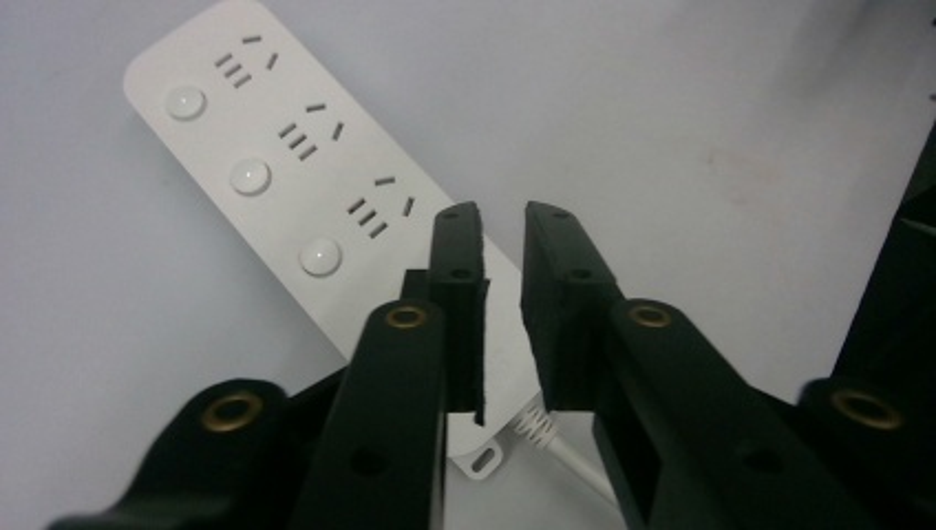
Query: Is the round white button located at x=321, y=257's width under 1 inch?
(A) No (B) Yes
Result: (B) Yes
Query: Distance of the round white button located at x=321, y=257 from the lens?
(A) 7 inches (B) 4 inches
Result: (A) 7 inches
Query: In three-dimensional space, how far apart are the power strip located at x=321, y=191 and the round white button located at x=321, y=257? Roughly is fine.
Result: 1 inch.
